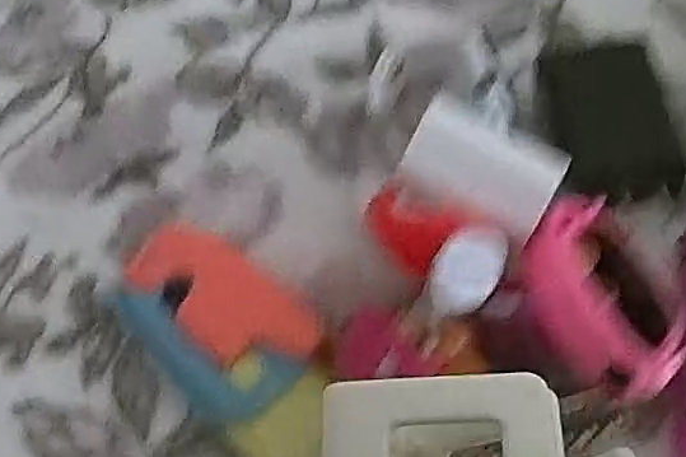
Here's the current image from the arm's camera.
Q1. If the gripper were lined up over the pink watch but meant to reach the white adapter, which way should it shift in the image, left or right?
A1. Left.

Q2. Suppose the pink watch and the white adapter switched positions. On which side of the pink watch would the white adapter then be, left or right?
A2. Right.

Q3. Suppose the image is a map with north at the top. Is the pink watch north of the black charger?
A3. No.

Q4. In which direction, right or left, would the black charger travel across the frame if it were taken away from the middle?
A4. Right.

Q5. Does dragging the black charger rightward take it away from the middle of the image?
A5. Yes.

